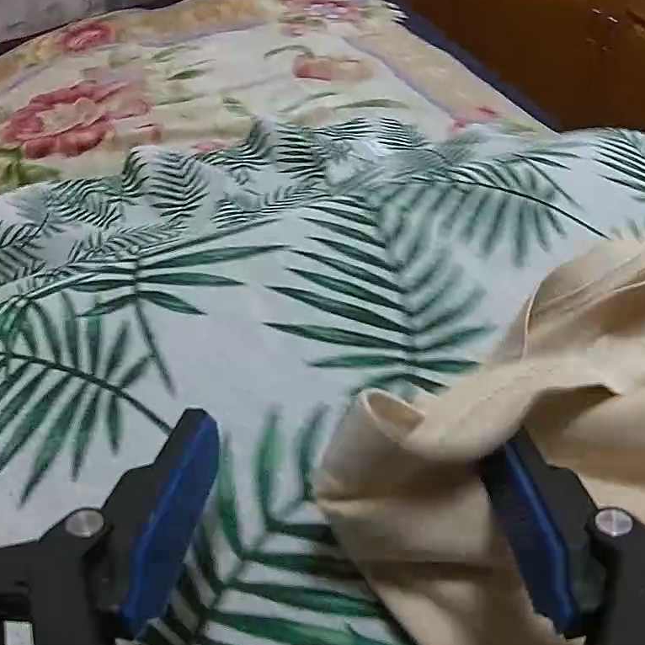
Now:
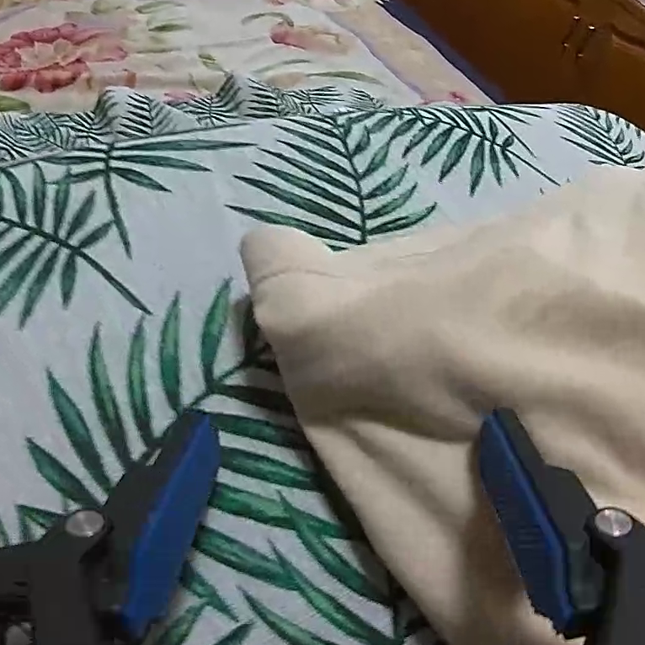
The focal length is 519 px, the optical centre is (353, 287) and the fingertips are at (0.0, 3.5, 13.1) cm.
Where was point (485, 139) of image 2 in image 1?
[526, 196]
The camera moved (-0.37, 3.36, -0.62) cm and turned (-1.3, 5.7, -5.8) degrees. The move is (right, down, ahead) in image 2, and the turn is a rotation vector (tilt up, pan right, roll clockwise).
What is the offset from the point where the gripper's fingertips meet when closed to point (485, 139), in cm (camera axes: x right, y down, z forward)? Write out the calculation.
In image 1: (526, 196)
Lens distortion: too large to triangulate
Estimated depth ≈ 25.2 cm
Right of the camera ≈ 6.7 cm
Down from the camera ≈ -7.6 cm
From the fingertips = (right, down, depth) - fingertips = (6.7, -7.6, 25.2) - (0.0, 3.5, 13.1) = (6.7, -11.1, 12.1) cm
Between the fingers? no
